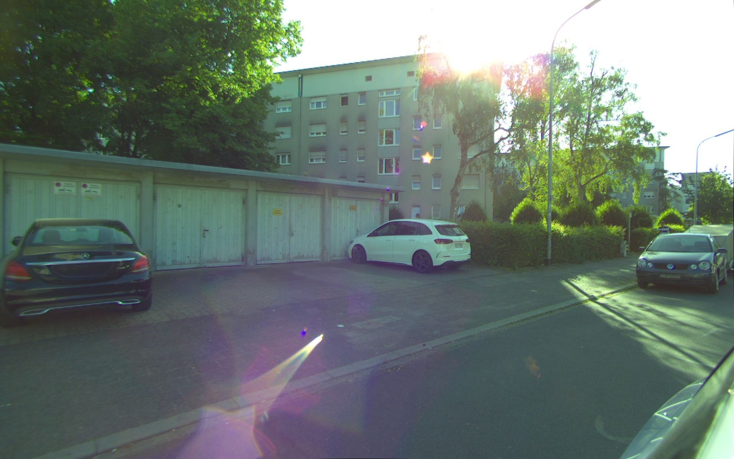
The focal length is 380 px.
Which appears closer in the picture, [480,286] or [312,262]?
[480,286]

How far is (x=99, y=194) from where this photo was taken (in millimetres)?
9308

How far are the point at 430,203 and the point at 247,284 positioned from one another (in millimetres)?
27594

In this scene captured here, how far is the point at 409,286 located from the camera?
8.68 metres

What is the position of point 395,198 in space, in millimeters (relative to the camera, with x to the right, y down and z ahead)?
(3151, -2418, 35975)

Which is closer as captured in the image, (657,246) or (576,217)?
(657,246)

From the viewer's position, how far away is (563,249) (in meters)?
14.4

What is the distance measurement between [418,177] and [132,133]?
23.5 metres

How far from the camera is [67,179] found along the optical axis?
29.2 ft

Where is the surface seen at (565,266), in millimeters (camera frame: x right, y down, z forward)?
(7189, 1386, 13370)

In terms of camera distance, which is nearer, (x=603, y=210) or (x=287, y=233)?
(x=287, y=233)

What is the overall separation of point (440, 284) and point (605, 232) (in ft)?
39.0

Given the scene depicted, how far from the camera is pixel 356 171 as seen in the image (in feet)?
121

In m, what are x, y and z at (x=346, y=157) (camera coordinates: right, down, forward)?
(-1.47, -6.38, 37.30)

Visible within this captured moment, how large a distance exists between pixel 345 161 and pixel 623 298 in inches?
1219

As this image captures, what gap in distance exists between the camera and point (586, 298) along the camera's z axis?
26.9ft

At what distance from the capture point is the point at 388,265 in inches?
493

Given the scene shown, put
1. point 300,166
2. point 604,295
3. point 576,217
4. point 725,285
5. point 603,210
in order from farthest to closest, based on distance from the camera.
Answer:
point 300,166 → point 603,210 → point 576,217 → point 725,285 → point 604,295

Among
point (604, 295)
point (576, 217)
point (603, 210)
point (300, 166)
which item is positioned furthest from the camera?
point (300, 166)

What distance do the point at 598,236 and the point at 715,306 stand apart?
32.8ft

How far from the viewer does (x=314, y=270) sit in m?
11.0

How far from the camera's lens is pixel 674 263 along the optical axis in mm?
9443

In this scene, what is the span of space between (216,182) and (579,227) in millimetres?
14309
